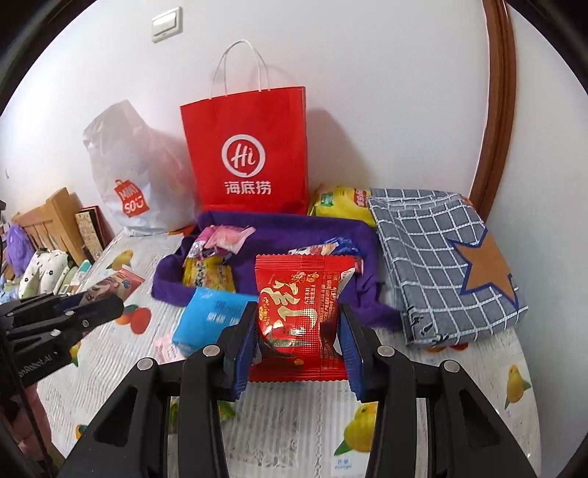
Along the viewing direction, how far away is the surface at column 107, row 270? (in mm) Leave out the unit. 371
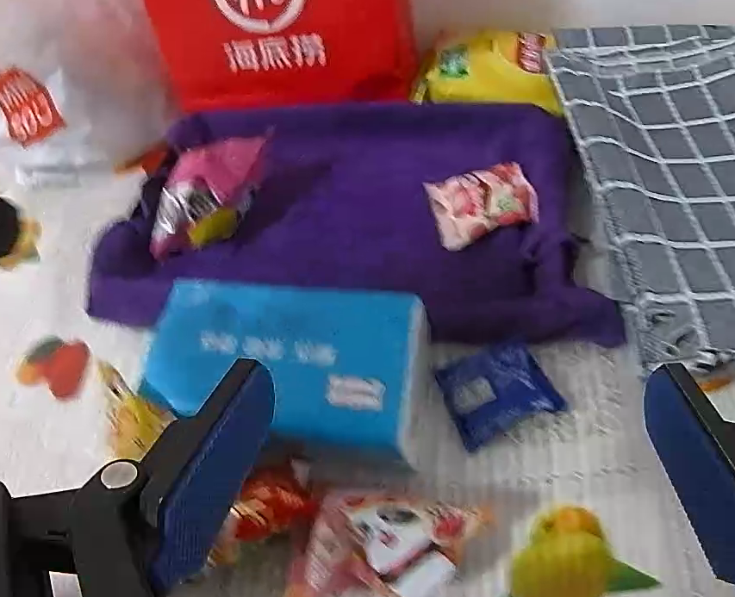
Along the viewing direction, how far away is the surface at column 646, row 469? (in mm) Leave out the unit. 253
